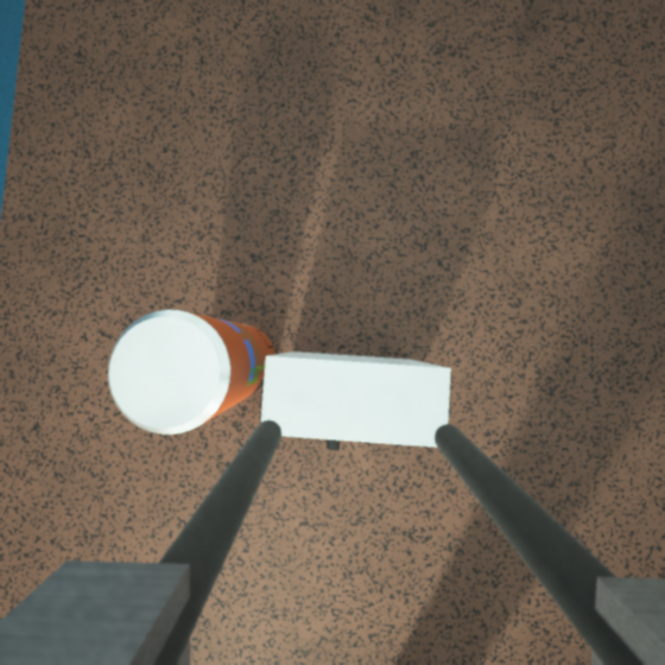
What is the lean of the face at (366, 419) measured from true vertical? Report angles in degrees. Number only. 90
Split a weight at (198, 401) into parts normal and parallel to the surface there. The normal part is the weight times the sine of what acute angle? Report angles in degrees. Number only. 90
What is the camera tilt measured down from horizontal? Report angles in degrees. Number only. 87
